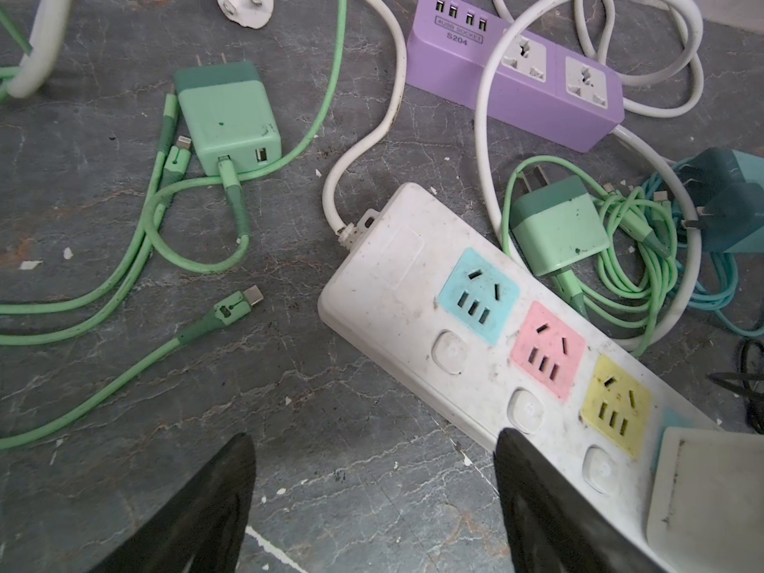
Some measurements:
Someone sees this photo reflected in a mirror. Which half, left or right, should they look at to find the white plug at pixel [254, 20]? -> right
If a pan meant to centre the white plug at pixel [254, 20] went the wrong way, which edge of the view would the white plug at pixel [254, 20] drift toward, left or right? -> left
